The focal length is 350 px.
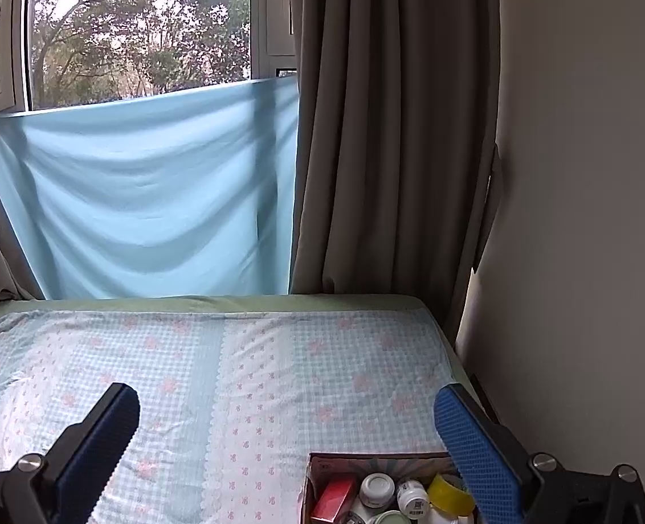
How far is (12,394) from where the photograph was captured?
0.568 metres

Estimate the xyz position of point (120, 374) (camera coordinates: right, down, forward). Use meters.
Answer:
(-0.463, 0.258, 0.685)

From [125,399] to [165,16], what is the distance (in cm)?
121.3

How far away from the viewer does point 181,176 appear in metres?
1.001

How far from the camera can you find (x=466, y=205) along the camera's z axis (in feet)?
2.923

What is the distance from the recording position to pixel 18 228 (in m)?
0.960

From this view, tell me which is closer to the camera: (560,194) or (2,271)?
(560,194)

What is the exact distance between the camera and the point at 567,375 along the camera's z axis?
1.879 ft

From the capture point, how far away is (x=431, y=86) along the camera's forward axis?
0.763 meters

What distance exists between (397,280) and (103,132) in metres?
1.034

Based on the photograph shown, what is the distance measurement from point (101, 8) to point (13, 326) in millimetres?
1122

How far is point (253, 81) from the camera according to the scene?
2.963ft

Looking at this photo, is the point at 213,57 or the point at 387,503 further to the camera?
the point at 213,57

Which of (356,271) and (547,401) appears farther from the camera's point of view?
(356,271)

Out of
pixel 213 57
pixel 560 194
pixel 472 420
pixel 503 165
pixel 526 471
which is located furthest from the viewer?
pixel 213 57

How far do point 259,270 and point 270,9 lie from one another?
2.821ft

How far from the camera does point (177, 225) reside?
1068 mm

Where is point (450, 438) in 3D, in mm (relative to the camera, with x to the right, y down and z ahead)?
(45, 59, 104)

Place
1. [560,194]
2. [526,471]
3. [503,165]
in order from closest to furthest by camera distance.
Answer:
[526,471]
[560,194]
[503,165]

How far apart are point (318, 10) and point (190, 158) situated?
57.1 centimetres

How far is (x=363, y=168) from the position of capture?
2.845 ft

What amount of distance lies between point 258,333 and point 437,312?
21.74 inches

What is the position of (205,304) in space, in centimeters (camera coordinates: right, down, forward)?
(-31.9, 11.5, 92.4)
